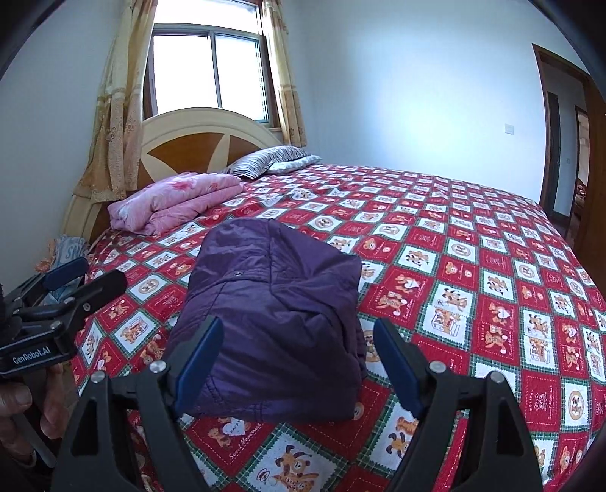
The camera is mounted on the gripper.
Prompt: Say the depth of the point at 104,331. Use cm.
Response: The camera is separated from the point at 104,331 by 32.5cm.

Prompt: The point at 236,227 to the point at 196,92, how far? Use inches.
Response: A straight line from the point at 236,227 to the point at 196,92 would be 63.3in long.

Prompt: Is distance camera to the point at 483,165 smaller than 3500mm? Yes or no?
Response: Yes.

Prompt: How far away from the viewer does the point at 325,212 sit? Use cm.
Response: From where the picture was taken, the point at 325,212 is about 71.8cm away.

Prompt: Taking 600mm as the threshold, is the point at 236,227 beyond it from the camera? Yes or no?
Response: No.

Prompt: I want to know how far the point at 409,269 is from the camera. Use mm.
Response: The depth of the point at 409,269 is 421mm.

